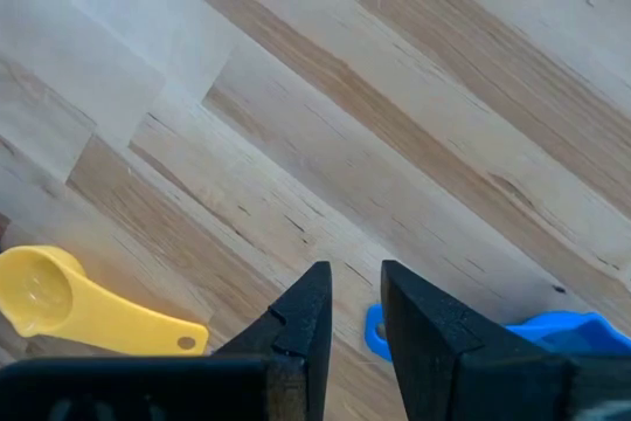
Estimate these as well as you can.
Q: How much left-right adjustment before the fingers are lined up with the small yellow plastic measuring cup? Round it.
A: 18 cm to the left
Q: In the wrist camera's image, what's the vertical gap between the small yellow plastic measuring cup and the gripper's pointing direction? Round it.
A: 8 cm down
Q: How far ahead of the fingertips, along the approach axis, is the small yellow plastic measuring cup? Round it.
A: 10 cm
